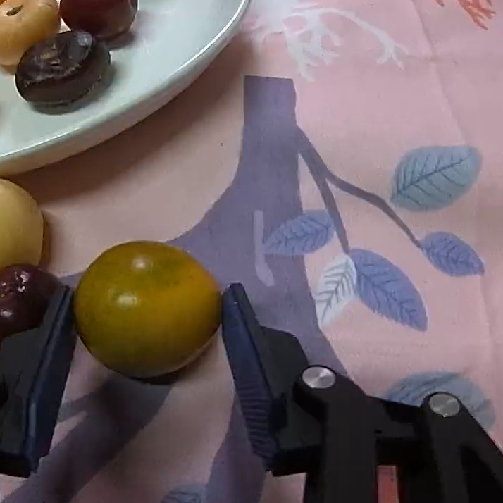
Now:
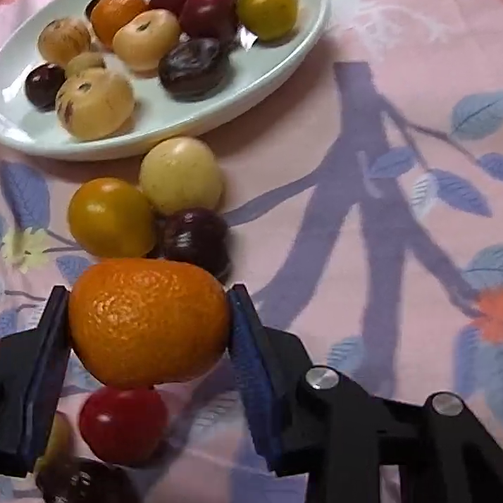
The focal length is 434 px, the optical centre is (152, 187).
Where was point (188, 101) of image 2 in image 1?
[49, 113]
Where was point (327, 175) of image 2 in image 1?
[205, 240]
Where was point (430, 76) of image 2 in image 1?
[373, 111]
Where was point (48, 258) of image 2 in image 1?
out of view
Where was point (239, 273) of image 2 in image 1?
hidden
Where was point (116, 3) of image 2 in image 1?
out of view
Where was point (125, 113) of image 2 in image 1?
out of view
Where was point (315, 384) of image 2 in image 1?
on the gripper
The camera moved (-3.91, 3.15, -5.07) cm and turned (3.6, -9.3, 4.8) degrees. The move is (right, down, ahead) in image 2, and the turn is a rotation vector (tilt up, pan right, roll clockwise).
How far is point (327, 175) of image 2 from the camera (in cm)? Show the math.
In image 1: (205, 240)
Lens distortion: too large to triangulate
Depth by eye ≈ 19.4 cm
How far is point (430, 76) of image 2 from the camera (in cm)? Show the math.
In image 1: (373, 111)
Lens distortion: too large to triangulate
Depth by eye ≈ 20.5 cm
